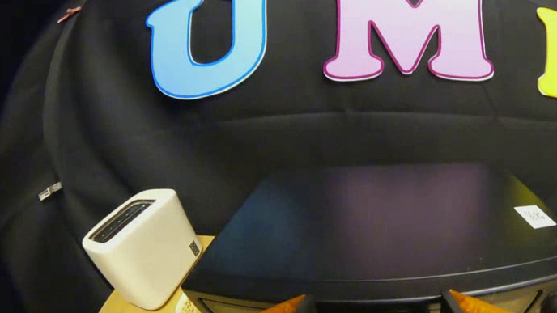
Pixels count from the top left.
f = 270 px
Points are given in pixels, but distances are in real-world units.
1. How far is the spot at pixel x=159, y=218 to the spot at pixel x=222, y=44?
402 mm
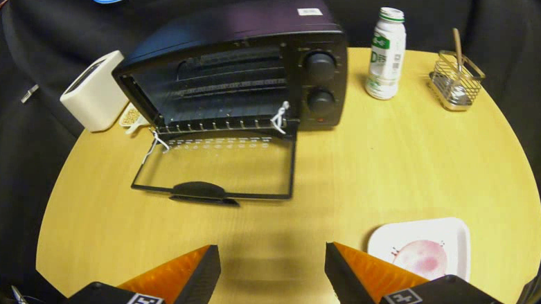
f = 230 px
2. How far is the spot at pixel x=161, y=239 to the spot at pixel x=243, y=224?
140 mm
